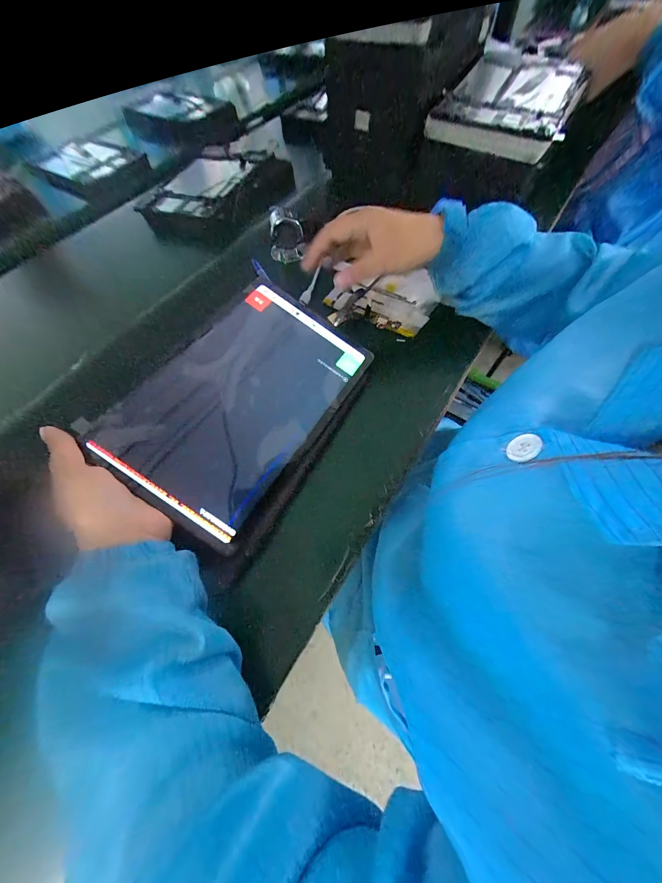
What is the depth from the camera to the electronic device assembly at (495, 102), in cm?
40.5
